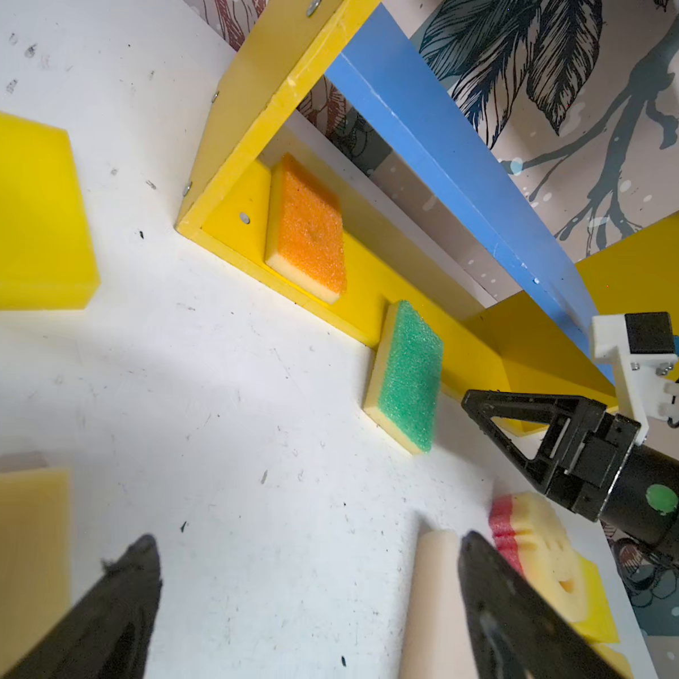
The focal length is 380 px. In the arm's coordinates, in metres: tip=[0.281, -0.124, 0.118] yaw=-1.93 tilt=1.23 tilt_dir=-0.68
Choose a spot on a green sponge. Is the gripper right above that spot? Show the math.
Green sponge: at (406, 375)
Going straight down, the gripper lands at: (128, 587)
Gap right in the picture ~ 0.190 m
Gap up in the picture ~ 0.154 m
Picture right, in the arm's axes = (cos(yaw), sin(yaw)) = (cos(-1.93), sin(-1.93)) = (-0.352, -0.936)
Picture up, in the arm's axes = (-sin(yaw), cos(yaw)) = (0.936, -0.352)
Move = gap right * picture right + gap up * picture up = 0.190 * (-0.352, -0.936) + 0.154 * (0.936, -0.352) = (0.077, -0.232) m
New position = tip + move = (0.281, -0.124) + (0.077, -0.232) = (0.358, -0.356) m
Length of the move = sqrt(0.077**2 + (-0.232)**2) = 0.244 m
Lined up (within 0.02 m)? 0.244 >= 0.02, so no
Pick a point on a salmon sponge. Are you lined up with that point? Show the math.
Salmon sponge: at (304, 236)
Going straight down, the gripper lands at: (128, 587)
Gap right in the picture ~ 0.065 m
Gap up in the picture ~ 0.221 m
Picture right, in the arm's axes = (cos(yaw), sin(yaw)) = (cos(-1.93), sin(-1.93)) = (-0.352, -0.936)
Picture up, in the arm's axes = (-sin(yaw), cos(yaw)) = (0.936, -0.352)
Move = gap right * picture right + gap up * picture up = 0.065 * (-0.352, -0.936) + 0.221 * (0.936, -0.352) = (0.184, -0.139) m
New position = tip + move = (0.281, -0.124) + (0.184, -0.139) = (0.465, -0.263) m
Length of the move = sqrt(0.184**2 + (-0.139)**2) = 0.231 m
Lined up (within 0.02 m)? 0.231 >= 0.02, so no
